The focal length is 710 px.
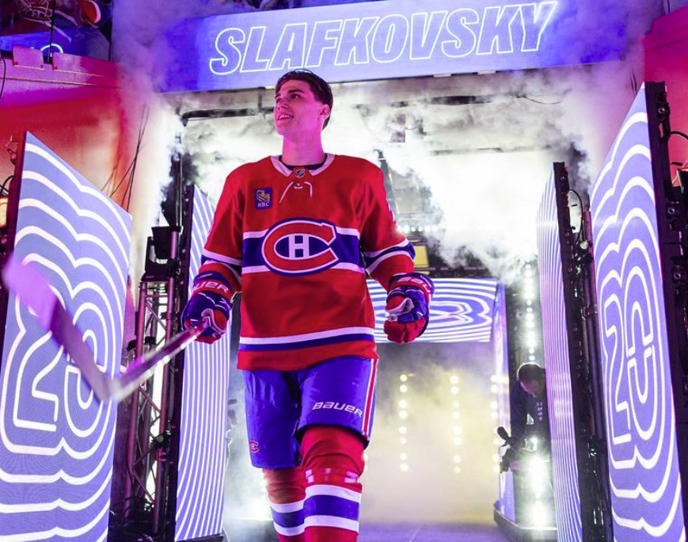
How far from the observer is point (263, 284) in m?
2.10

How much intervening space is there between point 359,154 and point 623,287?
4290 millimetres

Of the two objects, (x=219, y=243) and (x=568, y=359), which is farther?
(x=568, y=359)

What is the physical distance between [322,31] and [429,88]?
3.16 ft

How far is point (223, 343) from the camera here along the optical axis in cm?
468

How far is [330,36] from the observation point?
5.62 m

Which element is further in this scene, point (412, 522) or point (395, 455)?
point (395, 455)

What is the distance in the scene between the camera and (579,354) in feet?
10.8

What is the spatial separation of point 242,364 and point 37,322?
1012 mm

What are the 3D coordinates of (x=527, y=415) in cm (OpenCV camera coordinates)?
(155, 122, 599)

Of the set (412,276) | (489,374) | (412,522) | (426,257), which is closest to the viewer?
(412,276)

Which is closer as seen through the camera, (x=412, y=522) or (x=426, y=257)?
(x=426, y=257)

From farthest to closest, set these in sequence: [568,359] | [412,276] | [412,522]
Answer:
[412,522], [568,359], [412,276]

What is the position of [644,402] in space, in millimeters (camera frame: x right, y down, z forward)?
(925, 403, 2185)

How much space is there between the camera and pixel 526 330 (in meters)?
6.71

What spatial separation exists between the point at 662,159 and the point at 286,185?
3.59ft

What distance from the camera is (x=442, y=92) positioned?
5.63 m

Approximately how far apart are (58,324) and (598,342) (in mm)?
2629

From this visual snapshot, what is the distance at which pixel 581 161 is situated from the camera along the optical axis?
6159mm

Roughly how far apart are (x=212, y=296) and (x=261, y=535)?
457 centimetres

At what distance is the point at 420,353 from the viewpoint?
11.8m

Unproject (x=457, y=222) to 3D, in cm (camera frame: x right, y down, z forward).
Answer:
(121, -52, 758)

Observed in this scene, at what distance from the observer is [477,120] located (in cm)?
616
